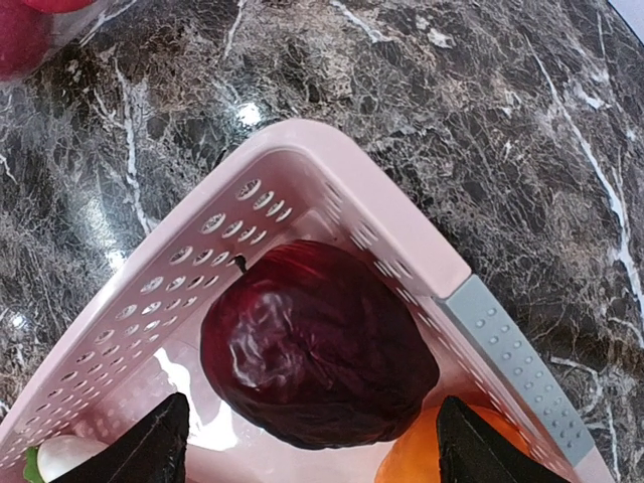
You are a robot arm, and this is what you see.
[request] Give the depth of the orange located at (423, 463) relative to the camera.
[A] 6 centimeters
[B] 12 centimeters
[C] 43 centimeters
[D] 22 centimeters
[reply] B
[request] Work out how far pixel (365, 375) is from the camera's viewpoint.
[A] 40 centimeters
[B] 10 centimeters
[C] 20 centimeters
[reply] B
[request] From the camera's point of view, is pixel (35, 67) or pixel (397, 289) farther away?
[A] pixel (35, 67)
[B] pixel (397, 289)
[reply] A
